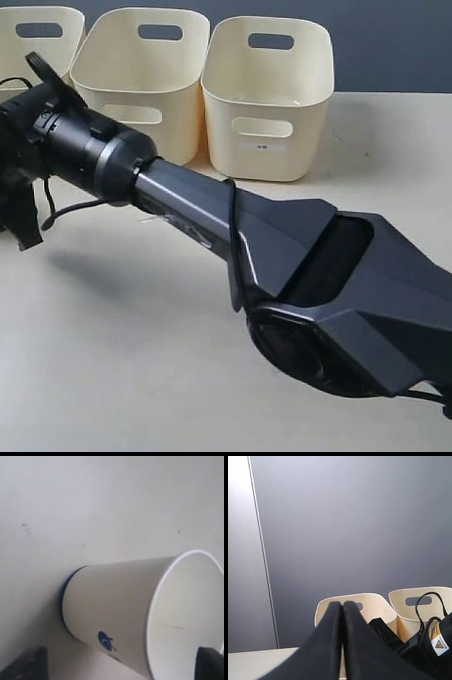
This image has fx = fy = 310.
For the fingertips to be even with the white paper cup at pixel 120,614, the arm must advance four centimetres.
